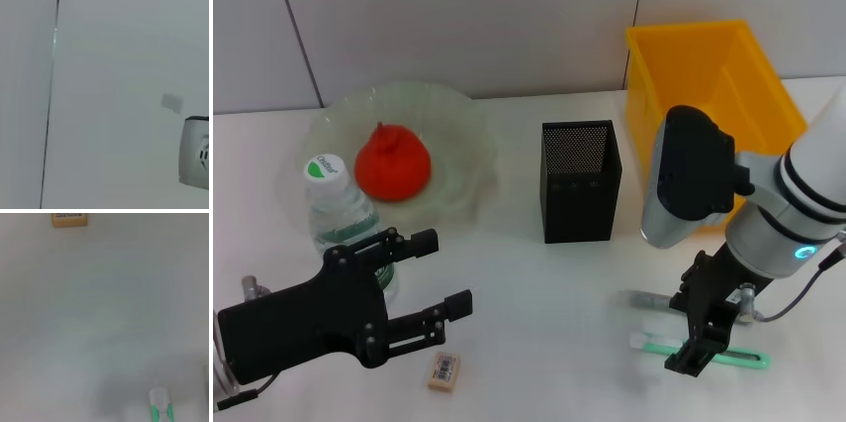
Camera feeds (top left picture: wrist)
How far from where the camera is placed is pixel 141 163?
83.7 cm

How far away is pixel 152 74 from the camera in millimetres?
832

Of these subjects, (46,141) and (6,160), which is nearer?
(6,160)

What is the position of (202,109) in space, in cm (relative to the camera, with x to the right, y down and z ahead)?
(13.9, 0.7, 80.8)

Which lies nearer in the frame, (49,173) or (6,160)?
(6,160)

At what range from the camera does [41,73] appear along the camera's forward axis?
2.844ft

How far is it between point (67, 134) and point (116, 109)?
90mm

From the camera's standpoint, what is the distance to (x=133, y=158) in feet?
2.761

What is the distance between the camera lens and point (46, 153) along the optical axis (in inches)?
35.10

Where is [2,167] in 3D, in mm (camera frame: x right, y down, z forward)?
(-144, 89, 786)

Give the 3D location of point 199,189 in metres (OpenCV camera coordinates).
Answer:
(0.137, 0.124, 0.809)

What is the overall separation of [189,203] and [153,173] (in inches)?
2.69

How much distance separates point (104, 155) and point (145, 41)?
0.183 meters

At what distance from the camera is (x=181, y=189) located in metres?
0.818

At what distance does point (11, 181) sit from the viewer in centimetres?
81.3

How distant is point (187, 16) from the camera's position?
32.10 inches

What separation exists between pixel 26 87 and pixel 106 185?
0.192 meters

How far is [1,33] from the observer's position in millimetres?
754

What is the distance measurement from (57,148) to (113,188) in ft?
0.359

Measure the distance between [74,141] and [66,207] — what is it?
0.106m
